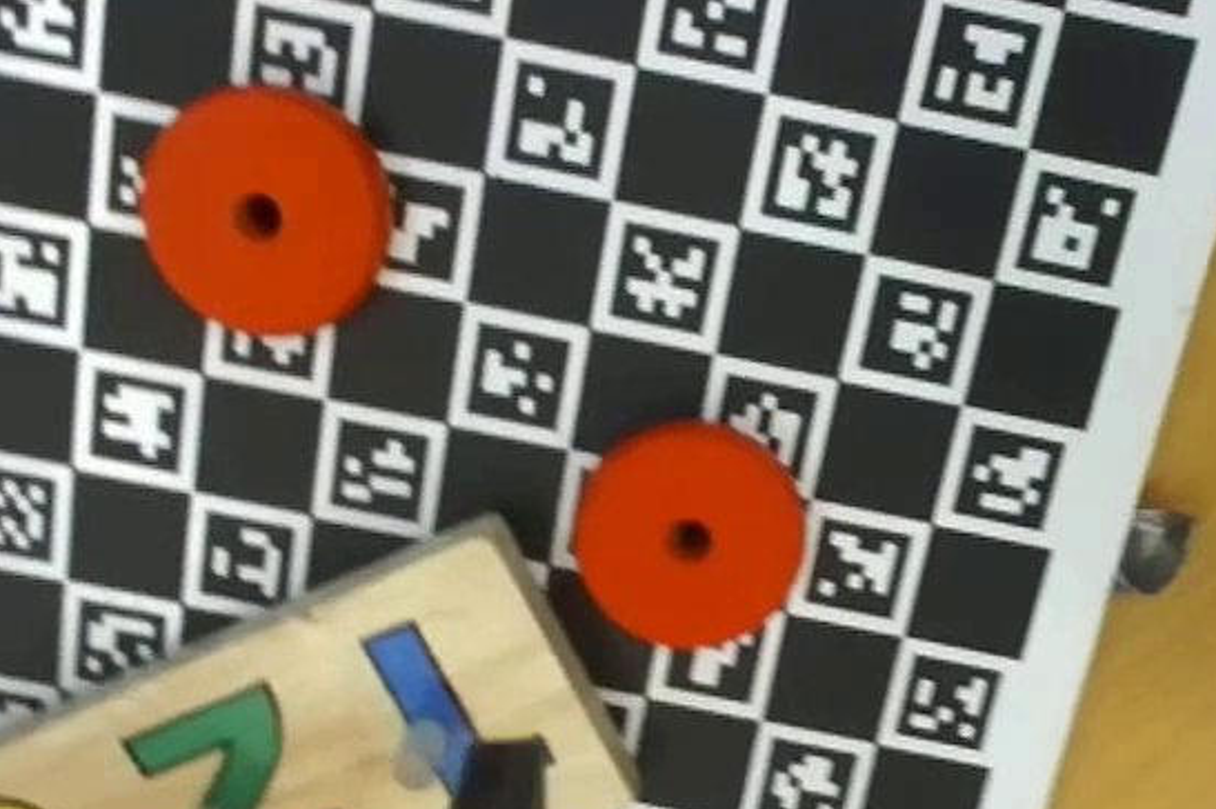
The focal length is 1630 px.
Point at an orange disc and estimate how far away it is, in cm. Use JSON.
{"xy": [263, 181], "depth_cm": 24.1}
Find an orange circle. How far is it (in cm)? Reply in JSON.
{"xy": [688, 518], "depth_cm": 25.5}
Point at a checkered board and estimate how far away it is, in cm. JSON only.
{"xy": [788, 41], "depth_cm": 24.0}
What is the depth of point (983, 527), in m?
0.263
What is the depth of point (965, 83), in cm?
24.1
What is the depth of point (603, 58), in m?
0.242
